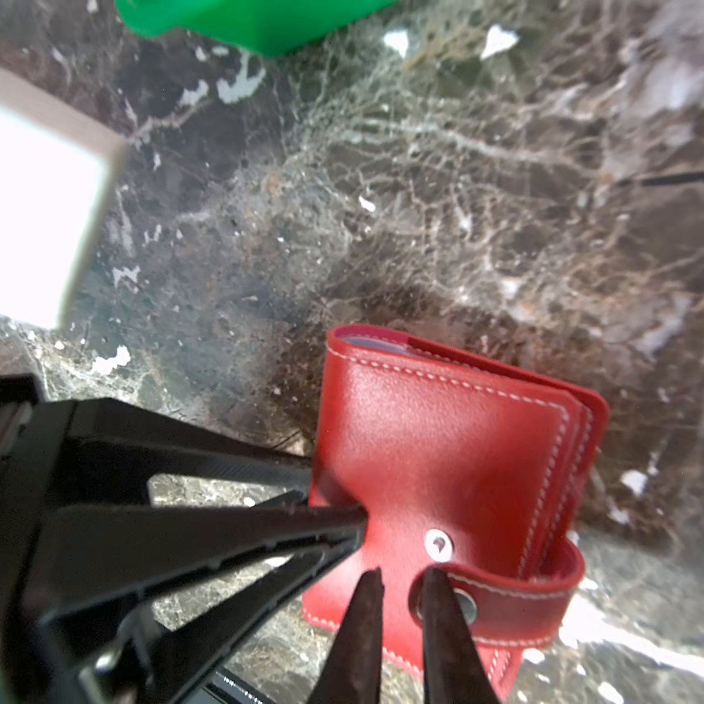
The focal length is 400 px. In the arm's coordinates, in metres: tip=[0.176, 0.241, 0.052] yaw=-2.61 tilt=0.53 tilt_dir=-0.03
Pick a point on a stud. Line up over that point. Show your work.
Stud: at (436, 543)
Going straight down, the gripper lands at: (431, 535)
Offset right in the picture ≈ 0.001 m
Offset up in the picture ≈ -0.002 m
Picture right, in the arm's axes = (cos(yaw), sin(yaw)) = (cos(-2.61), sin(-2.61)) = (-0.862, -0.507)
Picture up, in the arm's axes = (-sin(yaw), cos(yaw)) = (0.507, -0.862)
Move = offset right × picture right + offset up × picture up = 0.001 × (-0.862, -0.507) + (-0.002) × (0.507, -0.862) = (-0.002, 0.001) m
New position = tip + move = (0.176, 0.241) + (-0.002, 0.001) = (0.174, 0.242) m
Length of the move = √((-0.002)² + 0.001²) = 0.002 m
Lined up before moving (within 0.02 m)? 0.002 < 0.02, so yes
